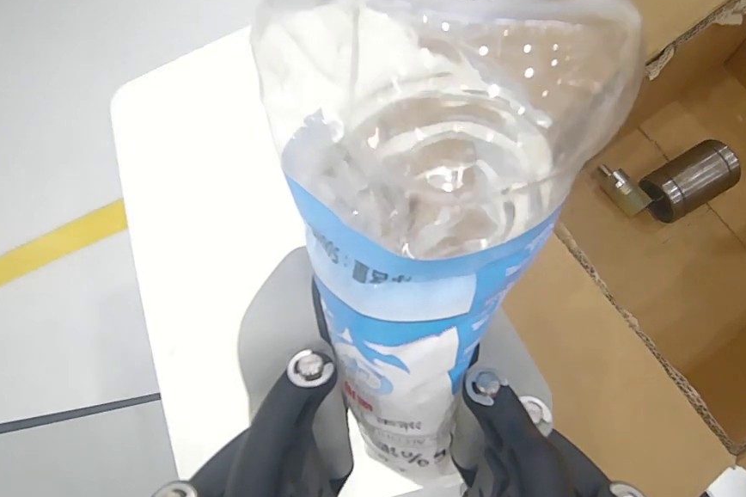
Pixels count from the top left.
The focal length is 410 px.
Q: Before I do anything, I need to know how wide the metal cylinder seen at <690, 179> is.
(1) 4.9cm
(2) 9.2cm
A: 1
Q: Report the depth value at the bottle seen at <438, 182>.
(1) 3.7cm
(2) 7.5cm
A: 2
